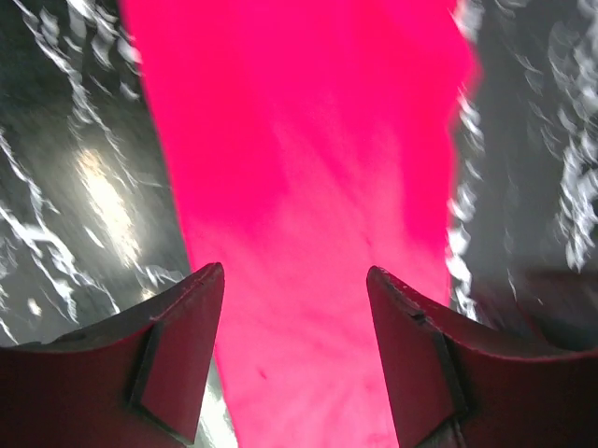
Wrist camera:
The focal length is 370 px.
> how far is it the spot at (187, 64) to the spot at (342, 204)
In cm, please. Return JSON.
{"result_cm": 12.6}
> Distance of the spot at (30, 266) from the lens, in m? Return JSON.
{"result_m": 0.213}
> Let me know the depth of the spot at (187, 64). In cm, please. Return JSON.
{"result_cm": 19.6}
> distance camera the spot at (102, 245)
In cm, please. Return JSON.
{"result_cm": 22.1}
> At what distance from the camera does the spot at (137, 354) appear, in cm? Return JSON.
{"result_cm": 7.0}
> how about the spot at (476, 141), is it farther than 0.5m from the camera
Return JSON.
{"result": false}
